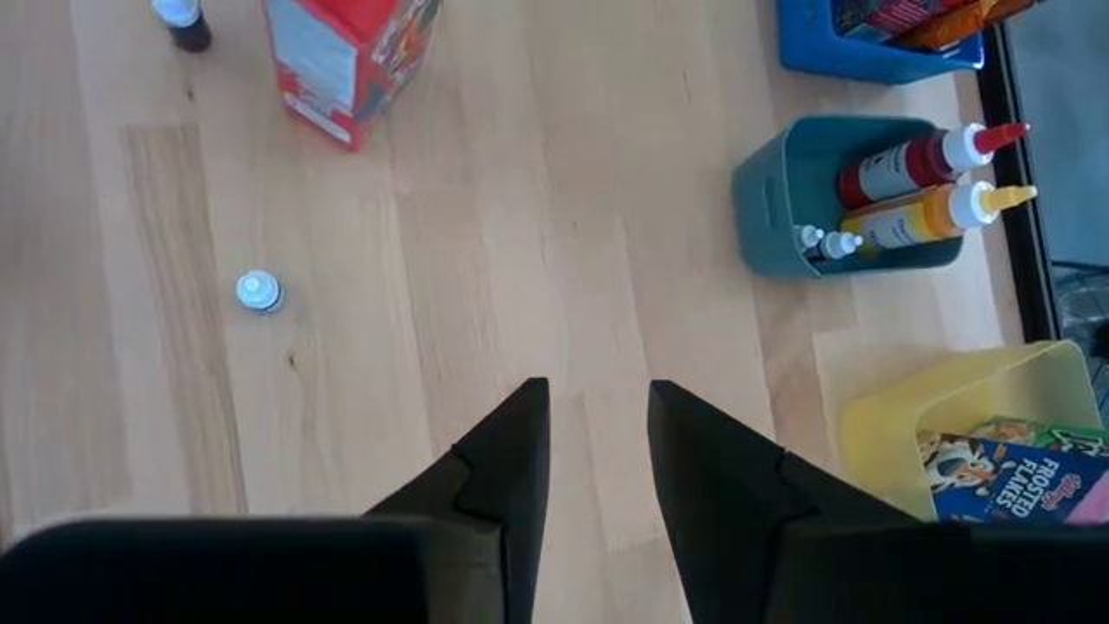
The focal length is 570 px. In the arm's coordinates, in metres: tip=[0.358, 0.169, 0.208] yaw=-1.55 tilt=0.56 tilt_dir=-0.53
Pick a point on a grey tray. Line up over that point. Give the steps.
Grey tray: at (784, 191)
Where the gripper would land: (447, 382)
Error right in the picture ≈ 0.191 m
Error up in the picture ≈ 0.116 m
Picture right, in the arm's axes = (cos(yaw), sin(yaw)) = (cos(-1.55), sin(-1.55)) = (0.021, -1.000)
Picture up, in the arm's axes = (-sin(yaw), cos(yaw)) = (1.000, 0.021)
Move = error right * picture right + error up * picture up = 0.191 * (0.021, -1.000) + 0.116 * (1.000, 0.021) = (0.120, -0.189) m
New position = tip + move = (0.358, 0.169) + (0.120, -0.189) = (0.478, -0.020) m
Distance to move = sqrt(0.120^2 + (-0.189)^2) = 0.224 m
Lined up before moving (within 0.02 m)? 0.224 >= 0.02, so no
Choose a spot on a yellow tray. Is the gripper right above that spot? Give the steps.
Yellow tray: at (901, 425)
Where the gripper would land: (447, 382)
Error right in the picture ≈ 0.290 m
Error up in the picture ≈ -0.027 m
Picture right, in the arm's axes = (cos(yaw), sin(yaw)) = (cos(-1.55), sin(-1.55)) = (0.021, -1.000)
Picture up, in the arm's axes = (-sin(yaw), cos(yaw)) = (1.000, 0.021)
Move = error right * picture right + error up * picture up = 0.290 * (0.021, -1.000) + (-0.027) * (1.000, 0.021) = (-0.021, -0.291) m
New position = tip + move = (0.358, 0.169) + (-0.021, -0.291) = (0.337, -0.122) m
Distance to move = sqrt((-0.021)^2 + (-0.291)^2) = 0.292 m
Lined up (within 0.02 m)? 0.292 >= 0.02, so no
